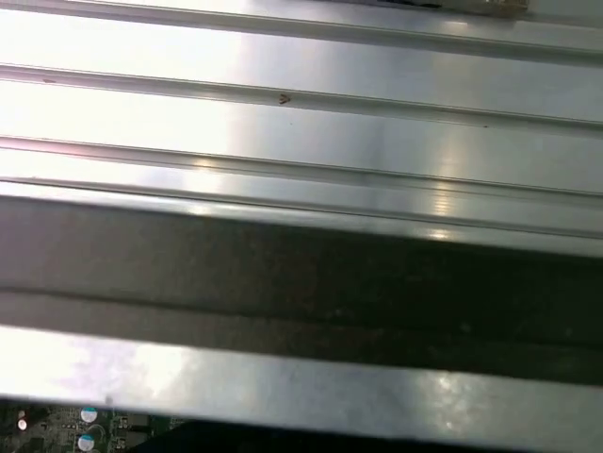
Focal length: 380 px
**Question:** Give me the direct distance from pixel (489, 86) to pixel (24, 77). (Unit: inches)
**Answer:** 10.3in or so.

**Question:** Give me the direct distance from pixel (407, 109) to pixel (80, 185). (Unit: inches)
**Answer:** 7.5in or so.

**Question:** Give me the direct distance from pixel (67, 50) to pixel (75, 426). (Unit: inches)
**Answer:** 7.8in or so.

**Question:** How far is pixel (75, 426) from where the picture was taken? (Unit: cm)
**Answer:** About 18.2cm.

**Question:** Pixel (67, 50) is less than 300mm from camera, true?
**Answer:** Yes.

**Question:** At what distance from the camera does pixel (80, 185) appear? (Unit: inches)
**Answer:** Its depth is about 8.2in.

